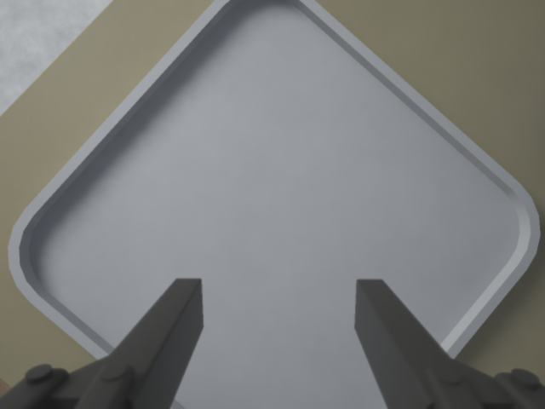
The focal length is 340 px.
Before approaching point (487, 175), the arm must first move 6 inches to the right and 1 inch up.
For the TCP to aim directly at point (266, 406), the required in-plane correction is 0 inches to the left and 5 inches down.
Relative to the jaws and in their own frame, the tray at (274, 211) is 0 inches to the left, 0 inches up and 5 inches forward.
